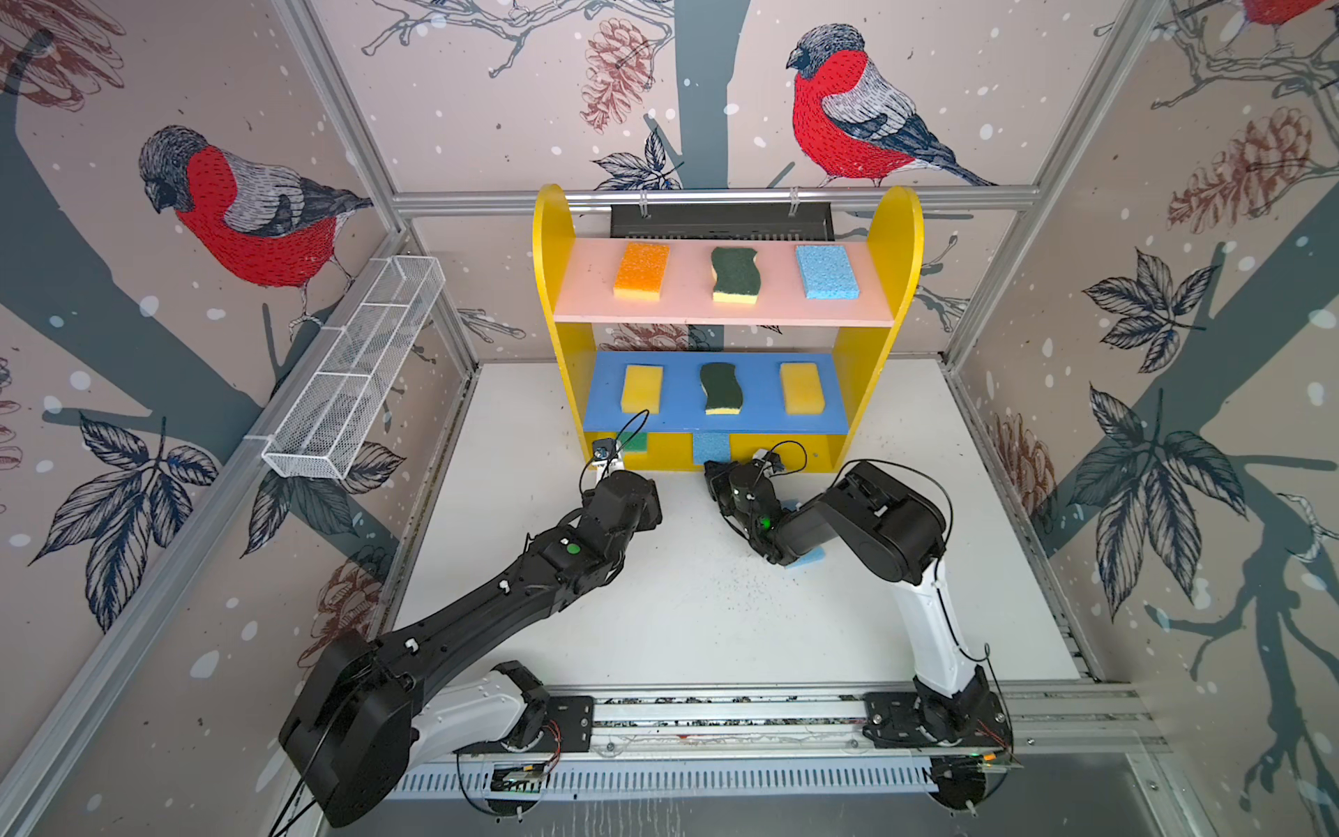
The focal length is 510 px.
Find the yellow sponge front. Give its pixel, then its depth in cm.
(804, 391), 96.2 cm
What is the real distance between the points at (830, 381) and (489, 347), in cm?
81.3
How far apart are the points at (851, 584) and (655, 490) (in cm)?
40.3
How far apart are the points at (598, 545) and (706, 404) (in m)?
0.393
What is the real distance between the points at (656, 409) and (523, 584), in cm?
45.5
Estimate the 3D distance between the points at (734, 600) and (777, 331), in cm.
64.5
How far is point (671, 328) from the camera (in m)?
1.218
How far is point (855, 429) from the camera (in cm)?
92.2
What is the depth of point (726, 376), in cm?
97.8
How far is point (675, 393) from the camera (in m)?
0.960
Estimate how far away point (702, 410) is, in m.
0.945
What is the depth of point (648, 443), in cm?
105.4
